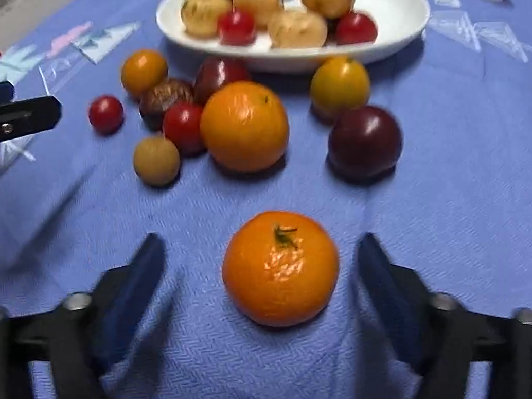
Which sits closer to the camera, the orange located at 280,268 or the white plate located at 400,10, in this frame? The orange
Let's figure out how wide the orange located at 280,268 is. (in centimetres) 4.2 cm
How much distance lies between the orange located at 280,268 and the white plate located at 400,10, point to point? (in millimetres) 281 mm
